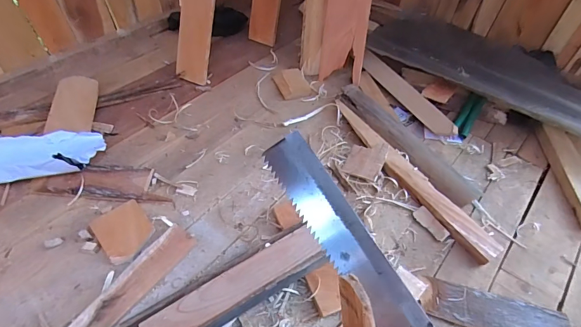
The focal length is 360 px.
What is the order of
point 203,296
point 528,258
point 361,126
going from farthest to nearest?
point 361,126
point 528,258
point 203,296

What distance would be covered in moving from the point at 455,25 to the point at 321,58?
20.44 inches

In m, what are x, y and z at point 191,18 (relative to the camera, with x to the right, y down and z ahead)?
(-0.264, -0.387, 0.951)

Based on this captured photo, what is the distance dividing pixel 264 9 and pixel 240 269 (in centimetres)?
84.7

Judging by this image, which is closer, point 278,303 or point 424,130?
point 278,303

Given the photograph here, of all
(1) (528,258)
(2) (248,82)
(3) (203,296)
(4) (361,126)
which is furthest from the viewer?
(2) (248,82)

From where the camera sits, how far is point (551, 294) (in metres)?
0.66

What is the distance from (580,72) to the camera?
105.9cm

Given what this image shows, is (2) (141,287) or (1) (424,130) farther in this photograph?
(1) (424,130)

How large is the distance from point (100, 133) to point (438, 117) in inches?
32.66

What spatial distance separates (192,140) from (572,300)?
85.3cm

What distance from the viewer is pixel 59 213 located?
0.72 meters

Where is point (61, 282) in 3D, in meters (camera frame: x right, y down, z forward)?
(-0.409, 0.213, 0.640)

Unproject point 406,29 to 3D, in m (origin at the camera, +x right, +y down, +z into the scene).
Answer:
(0.383, -0.442, 1.178)

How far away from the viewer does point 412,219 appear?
0.76m

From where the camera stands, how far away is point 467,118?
0.94 meters

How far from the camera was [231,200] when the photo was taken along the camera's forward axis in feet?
2.54

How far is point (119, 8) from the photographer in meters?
1.10

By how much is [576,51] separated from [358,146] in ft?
2.47

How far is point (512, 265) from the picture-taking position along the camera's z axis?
27.45 inches

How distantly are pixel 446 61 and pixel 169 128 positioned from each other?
0.81 metres

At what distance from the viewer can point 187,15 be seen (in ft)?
3.11

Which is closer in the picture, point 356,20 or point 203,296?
point 203,296
